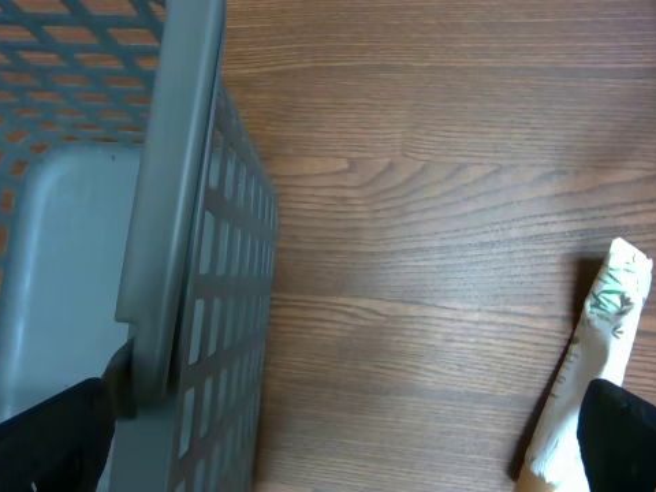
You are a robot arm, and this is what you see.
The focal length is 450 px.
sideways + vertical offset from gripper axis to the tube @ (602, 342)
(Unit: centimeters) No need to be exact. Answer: Right 20 cm / down 13 cm
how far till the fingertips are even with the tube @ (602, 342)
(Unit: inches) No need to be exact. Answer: 8 in
